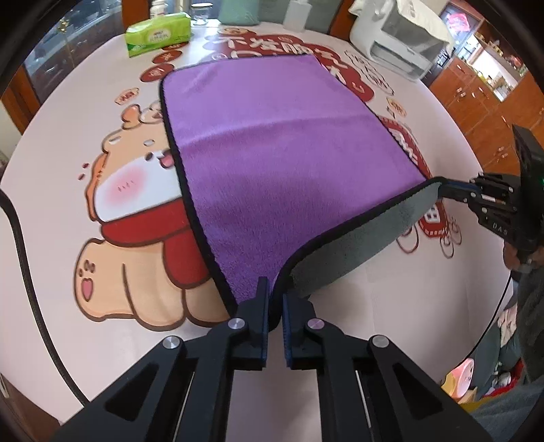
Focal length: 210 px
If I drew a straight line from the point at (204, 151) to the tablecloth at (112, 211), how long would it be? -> about 99 mm
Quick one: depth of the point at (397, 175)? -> about 223 mm
